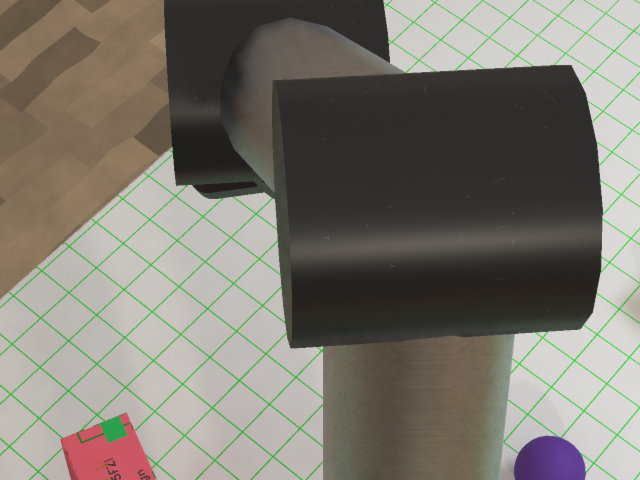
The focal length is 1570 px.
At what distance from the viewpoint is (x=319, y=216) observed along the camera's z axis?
45.4cm

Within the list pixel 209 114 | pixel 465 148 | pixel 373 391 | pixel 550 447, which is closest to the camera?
pixel 465 148

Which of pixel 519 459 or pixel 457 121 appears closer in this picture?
pixel 457 121

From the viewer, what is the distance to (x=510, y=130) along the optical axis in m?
0.46

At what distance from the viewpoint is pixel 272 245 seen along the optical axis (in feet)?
3.45

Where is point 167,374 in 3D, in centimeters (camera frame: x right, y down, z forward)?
(-9.7, 8.5, 99.7)

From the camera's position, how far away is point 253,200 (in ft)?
3.51

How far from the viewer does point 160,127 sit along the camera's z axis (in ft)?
6.95

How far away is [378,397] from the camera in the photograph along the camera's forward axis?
1.688 feet

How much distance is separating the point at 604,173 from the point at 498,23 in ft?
0.49

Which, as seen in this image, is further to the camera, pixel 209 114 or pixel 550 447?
pixel 550 447

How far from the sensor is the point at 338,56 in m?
0.57

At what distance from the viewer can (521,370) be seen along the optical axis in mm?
1005

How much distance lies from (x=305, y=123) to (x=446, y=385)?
103mm

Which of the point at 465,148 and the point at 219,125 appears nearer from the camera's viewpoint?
the point at 465,148

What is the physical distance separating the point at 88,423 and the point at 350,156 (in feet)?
1.84

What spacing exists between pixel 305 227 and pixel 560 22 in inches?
29.43

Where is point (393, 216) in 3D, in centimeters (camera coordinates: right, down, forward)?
(2.1, -0.7, 45.5)

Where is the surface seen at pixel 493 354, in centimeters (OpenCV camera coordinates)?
(5.6, 3.7, 50.9)

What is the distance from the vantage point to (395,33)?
45.34 inches

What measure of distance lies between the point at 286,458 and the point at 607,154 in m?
0.32

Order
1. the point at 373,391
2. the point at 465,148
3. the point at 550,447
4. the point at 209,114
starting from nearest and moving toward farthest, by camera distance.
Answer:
the point at 465,148 < the point at 373,391 < the point at 209,114 < the point at 550,447

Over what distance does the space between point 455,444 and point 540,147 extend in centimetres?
11.8
